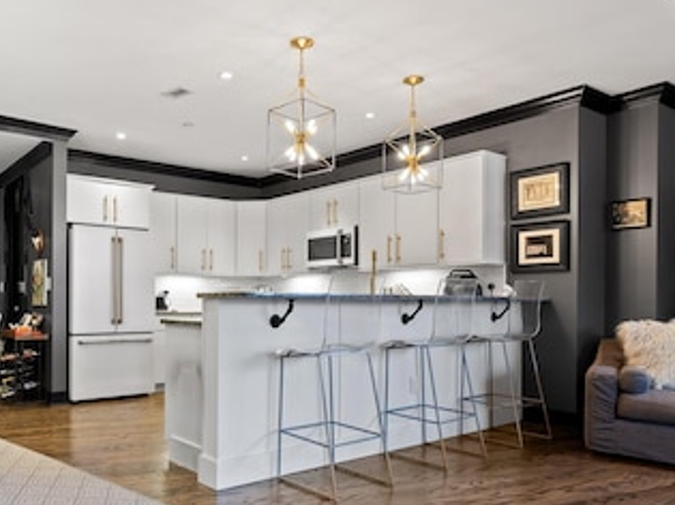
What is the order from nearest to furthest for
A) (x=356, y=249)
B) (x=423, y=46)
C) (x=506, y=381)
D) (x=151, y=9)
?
(x=151, y=9) < (x=423, y=46) < (x=506, y=381) < (x=356, y=249)

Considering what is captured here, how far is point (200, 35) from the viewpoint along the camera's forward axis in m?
3.82

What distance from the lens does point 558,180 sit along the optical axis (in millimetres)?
5193

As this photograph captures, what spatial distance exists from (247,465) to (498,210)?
10.9 feet

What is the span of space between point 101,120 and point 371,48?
2681 mm

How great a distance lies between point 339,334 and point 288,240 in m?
3.67

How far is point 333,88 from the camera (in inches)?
191

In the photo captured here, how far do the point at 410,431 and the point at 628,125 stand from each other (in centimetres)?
301

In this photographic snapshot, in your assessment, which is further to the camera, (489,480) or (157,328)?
(157,328)

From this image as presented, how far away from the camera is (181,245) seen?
277 inches

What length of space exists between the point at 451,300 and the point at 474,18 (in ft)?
5.94

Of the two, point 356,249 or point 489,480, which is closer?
point 489,480

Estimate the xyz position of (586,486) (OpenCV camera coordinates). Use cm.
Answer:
(135, 131, 346)

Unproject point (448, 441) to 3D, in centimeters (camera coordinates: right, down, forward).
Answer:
(78, 139, 445)

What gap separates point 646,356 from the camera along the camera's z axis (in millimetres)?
4317

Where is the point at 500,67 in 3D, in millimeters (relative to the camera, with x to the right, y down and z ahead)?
(1103, -1276, 4609)

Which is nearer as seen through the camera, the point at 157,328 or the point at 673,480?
the point at 673,480

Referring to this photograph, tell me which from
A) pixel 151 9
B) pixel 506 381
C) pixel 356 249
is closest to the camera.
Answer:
pixel 151 9

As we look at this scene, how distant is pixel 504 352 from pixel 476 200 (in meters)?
1.31

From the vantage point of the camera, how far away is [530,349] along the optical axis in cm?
508

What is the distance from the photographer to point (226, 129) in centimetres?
582

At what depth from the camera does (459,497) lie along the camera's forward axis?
3155mm

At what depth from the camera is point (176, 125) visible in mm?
5628
